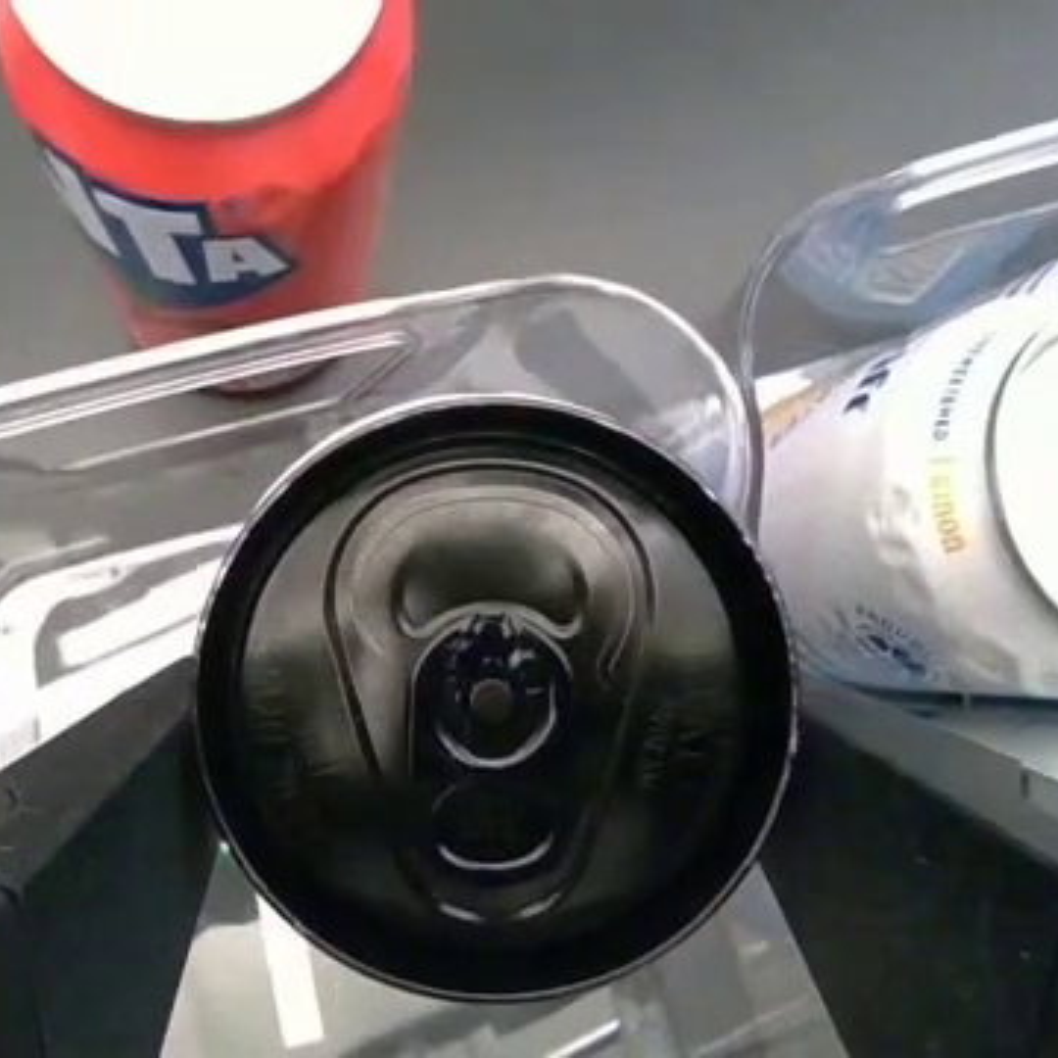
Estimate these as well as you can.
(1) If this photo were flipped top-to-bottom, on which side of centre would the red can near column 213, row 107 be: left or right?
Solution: left
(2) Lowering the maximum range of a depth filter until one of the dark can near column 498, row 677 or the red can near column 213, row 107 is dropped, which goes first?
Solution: the red can
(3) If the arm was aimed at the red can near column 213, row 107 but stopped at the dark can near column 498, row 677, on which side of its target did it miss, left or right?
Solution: right
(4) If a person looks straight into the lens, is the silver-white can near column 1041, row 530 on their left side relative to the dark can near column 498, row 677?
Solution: yes
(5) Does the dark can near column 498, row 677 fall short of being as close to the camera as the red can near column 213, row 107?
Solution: no
